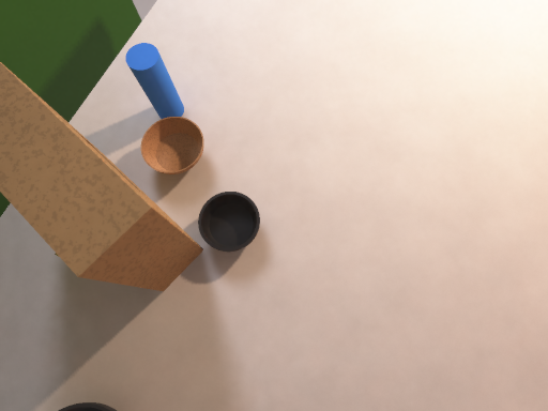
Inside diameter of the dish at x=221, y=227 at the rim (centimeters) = 4.9
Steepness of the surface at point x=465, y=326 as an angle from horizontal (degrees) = 0
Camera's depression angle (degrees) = 72
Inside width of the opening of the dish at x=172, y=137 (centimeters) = 5.7
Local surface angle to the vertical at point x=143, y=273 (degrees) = 0
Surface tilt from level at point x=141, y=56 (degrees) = 0
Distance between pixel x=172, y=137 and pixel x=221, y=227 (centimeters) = 10.7
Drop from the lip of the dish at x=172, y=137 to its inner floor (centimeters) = 1.7
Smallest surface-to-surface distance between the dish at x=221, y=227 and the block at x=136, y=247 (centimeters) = 0.6
